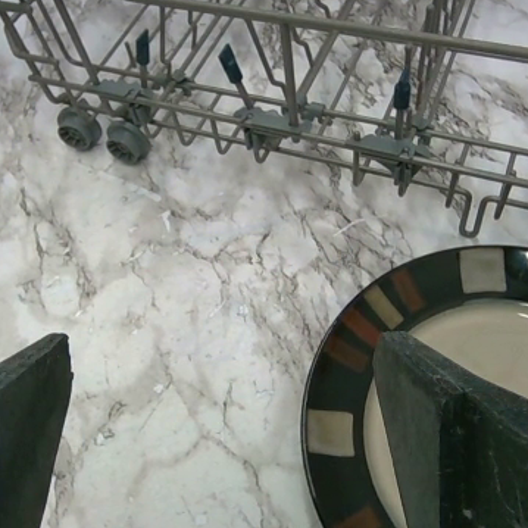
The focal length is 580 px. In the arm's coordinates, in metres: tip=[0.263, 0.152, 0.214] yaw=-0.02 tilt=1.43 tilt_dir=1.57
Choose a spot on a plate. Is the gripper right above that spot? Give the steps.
Plate: pixel (519, 314)
Going straight down, the gripper lands at: (275, 494)
Offset right in the picture ≈ 0.147 m
Offset up in the picture ≈ 0.091 m
Picture right, in the arm's axes = (cos(yaw), sin(yaw)) = (cos(-0.02), sin(-0.02)) = (1.000, -0.020)
Picture up, in the arm's axes = (-sin(yaw), cos(yaw)) = (0.020, 1.000)
Move = offset right × picture right + offset up × picture up = 0.147 × (1.000, -0.020) + 0.091 × (0.020, 1.000) = (0.149, 0.088) m
New position = tip + move = (0.263, 0.152) + (0.149, 0.088) = (0.412, 0.240) m
Length of the move = √(0.149² + 0.088²) = 0.173 m
Lined up (within 0.02 m)? 0.173 ≥ 0.02, so no
